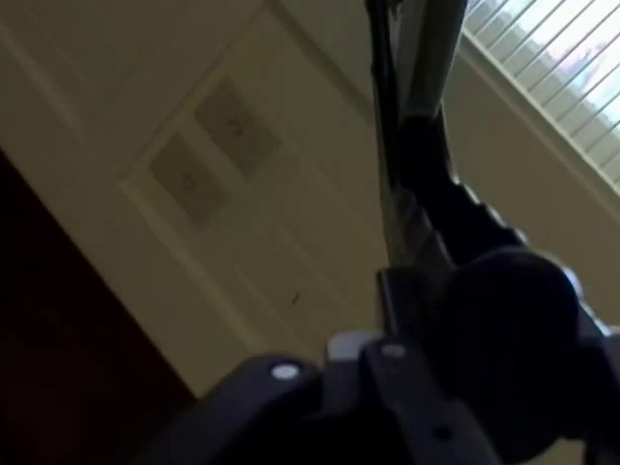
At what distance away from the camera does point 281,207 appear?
3.083 ft

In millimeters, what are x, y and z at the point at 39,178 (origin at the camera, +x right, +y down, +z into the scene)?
(-384, -77, 1075)

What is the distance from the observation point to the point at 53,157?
1.06 meters

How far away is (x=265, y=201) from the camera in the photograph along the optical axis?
0.95m

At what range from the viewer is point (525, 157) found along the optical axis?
0.81 m

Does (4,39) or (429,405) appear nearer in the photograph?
(429,405)

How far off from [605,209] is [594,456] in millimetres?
704

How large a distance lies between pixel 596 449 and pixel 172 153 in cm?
90.8

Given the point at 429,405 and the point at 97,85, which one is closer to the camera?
the point at 429,405

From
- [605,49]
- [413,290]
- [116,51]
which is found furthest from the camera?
[116,51]

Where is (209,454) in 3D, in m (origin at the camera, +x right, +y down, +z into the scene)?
(-0.013, 0.030, 0.101)

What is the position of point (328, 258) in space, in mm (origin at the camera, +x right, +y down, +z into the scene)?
(23, 33, 923)

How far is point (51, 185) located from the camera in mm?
1066

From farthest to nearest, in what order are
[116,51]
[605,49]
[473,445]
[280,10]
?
1. [116,51]
2. [280,10]
3. [605,49]
4. [473,445]

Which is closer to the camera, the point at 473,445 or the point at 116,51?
the point at 473,445

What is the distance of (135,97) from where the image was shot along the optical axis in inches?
39.51

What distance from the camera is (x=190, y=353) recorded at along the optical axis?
100.1 cm

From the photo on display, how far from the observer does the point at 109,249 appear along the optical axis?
1038 mm

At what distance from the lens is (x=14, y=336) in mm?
1173

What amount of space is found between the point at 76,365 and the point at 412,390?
1.09m

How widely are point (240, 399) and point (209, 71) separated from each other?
87.9 cm

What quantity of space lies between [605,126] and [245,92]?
42.8cm

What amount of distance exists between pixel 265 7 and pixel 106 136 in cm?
29.2
